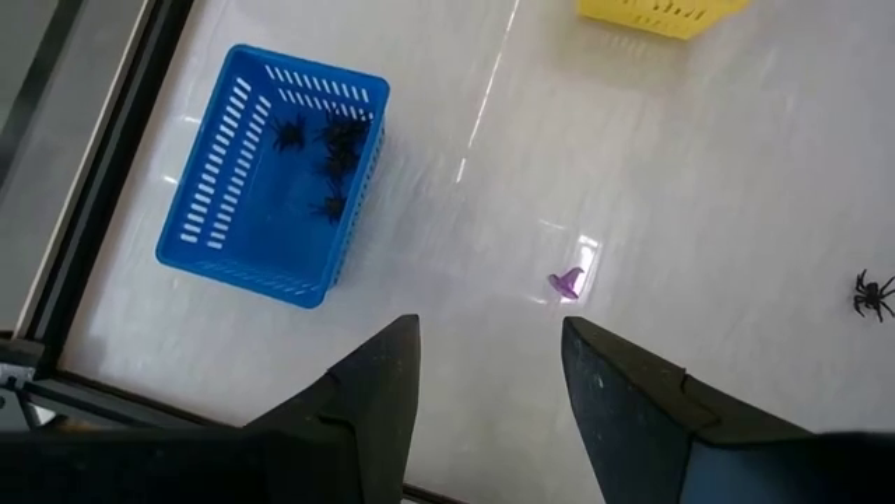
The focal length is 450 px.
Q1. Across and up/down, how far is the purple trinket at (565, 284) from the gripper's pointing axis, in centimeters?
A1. right 7.0 centimeters, then down 7.4 centimeters

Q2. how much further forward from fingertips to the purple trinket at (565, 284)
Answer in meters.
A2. approximately 0.200 meters

